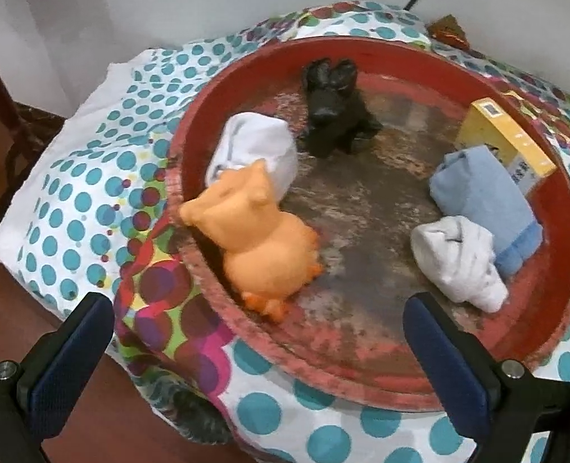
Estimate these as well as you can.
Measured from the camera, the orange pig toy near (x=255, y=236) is 6.5 inches away.
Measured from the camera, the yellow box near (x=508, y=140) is 8.7 inches away.
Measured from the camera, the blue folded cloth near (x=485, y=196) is 8.3 inches away.
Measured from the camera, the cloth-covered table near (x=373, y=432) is 6.5 inches away.
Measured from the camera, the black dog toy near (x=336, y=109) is 9.5 inches away.
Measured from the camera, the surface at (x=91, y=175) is 14.4 inches away.
